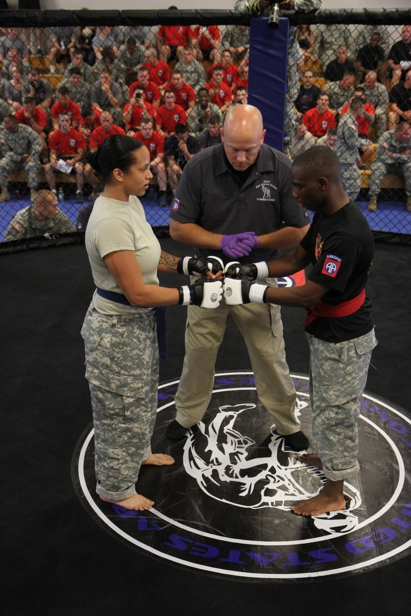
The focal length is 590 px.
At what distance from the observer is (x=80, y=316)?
4137mm

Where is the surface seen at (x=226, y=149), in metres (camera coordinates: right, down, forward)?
(0.09, -0.67, 2.47)

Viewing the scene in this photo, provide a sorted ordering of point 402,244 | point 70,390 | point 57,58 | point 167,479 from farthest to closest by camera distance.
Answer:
point 57,58
point 402,244
point 70,390
point 167,479

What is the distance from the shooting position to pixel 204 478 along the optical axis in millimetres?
2596

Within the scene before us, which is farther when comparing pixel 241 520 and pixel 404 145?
pixel 404 145

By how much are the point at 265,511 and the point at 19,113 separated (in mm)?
5528

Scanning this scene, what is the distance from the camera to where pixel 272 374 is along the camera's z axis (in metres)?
2.73

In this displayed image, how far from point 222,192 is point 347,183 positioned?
392 centimetres

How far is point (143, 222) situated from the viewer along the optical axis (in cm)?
217

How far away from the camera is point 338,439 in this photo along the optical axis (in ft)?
7.48

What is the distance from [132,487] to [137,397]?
0.42 m

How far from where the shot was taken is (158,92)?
6672 mm

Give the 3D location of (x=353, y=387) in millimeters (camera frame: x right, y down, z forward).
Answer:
(558, 300, 2213)

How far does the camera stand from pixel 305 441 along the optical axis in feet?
9.18

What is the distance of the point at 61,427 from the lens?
115 inches

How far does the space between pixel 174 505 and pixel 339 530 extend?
670mm

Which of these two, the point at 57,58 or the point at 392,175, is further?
the point at 57,58

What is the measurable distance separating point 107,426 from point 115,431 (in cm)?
4

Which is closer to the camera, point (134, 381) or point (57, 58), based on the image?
point (134, 381)

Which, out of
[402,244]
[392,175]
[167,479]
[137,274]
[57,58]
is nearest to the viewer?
[137,274]

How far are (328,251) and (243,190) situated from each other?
26.9 inches

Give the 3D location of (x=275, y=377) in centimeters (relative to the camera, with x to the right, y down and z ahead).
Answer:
(32, 32, 273)

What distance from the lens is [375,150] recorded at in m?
6.32
